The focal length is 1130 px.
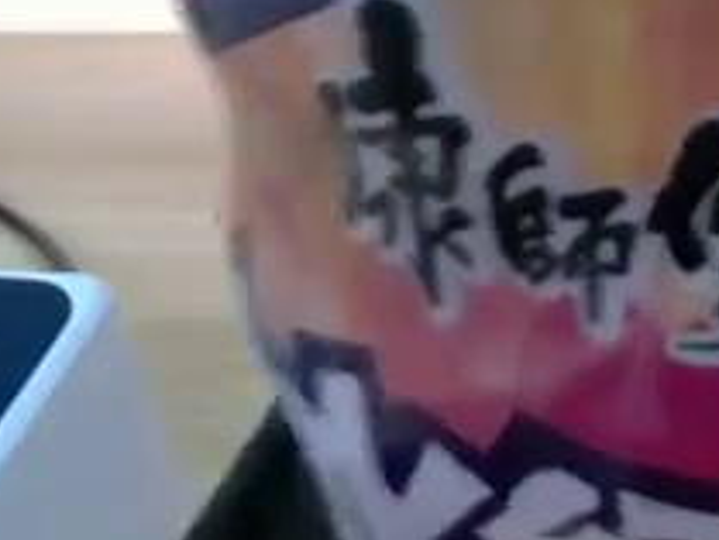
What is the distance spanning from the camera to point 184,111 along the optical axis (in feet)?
1.41

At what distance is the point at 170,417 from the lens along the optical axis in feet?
0.92

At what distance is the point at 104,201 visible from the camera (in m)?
0.38

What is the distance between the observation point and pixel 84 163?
40.2cm

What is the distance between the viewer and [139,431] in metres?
0.19

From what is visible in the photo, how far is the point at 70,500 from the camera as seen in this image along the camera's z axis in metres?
0.18

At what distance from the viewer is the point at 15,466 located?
0.544 feet
